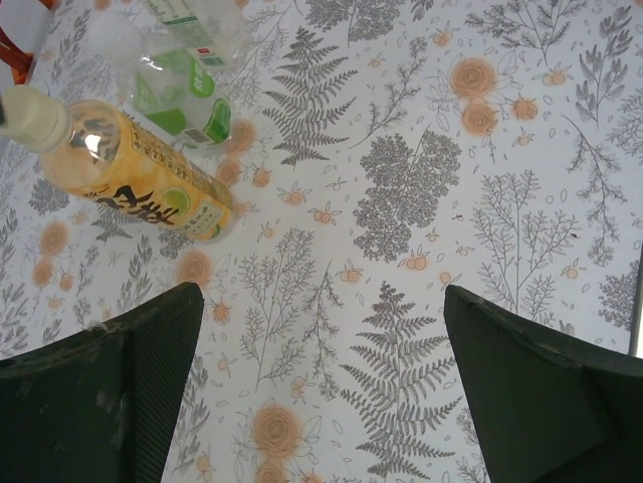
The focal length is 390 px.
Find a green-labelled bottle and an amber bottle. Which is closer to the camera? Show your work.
Green-labelled bottle: at (186, 101), depth ~ 32.9 cm
Amber bottle: at (151, 181), depth ~ 27.3 cm
Compare the depths: 27.3 < 32.9
Closer to the camera: amber bottle
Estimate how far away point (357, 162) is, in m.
0.376
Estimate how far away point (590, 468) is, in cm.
6.8
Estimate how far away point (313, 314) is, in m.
0.359
